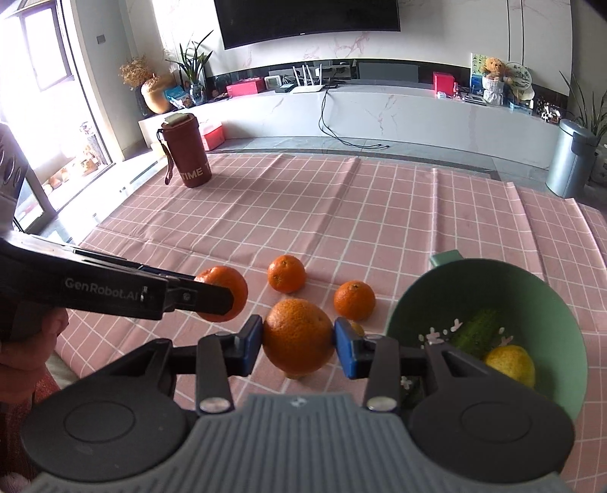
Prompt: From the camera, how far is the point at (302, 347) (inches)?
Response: 4.7 inches

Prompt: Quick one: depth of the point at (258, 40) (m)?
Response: 1.477 metres

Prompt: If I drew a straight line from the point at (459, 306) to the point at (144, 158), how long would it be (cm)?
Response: 257.0 centimetres

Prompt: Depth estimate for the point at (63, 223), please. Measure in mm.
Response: 1663 millimetres

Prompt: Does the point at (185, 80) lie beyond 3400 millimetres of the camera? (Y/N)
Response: N

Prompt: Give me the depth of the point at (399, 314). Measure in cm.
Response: 21.9 centimetres

